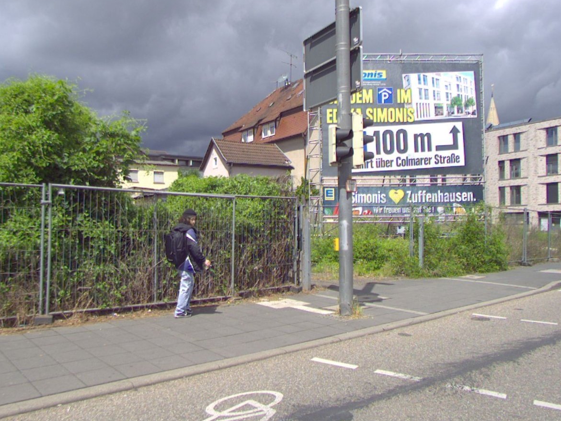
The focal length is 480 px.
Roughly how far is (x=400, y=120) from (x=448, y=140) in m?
1.92

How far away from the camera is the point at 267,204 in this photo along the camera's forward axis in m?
9.76

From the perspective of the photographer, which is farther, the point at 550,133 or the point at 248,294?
the point at 550,133

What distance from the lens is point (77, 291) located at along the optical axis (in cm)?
698

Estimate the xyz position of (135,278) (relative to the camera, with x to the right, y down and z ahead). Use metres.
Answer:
(-2.41, 1.08, 7.65)

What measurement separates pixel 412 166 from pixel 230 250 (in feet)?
35.7

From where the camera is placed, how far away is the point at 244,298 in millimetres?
8912

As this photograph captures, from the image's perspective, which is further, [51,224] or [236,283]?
[236,283]

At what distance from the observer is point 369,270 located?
14224 millimetres

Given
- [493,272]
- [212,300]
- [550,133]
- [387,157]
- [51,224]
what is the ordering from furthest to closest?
[550,133] > [387,157] > [493,272] > [212,300] > [51,224]

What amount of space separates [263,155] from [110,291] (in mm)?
23724

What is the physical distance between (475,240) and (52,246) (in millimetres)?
12674

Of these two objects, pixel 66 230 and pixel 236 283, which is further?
pixel 236 283

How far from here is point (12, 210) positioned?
7.31 m

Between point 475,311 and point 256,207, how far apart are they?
4.36m

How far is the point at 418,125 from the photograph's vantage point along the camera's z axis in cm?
1799

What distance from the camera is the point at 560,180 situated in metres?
61.9

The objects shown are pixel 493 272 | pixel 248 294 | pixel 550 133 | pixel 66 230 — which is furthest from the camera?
pixel 550 133

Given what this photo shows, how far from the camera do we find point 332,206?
17611 millimetres

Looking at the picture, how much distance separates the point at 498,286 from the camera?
1175cm

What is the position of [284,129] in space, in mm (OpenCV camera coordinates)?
(223, -6374, 39366)

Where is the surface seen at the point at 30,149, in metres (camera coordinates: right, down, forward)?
(-3.86, -0.91, 6.97)

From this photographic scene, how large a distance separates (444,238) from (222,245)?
450 inches
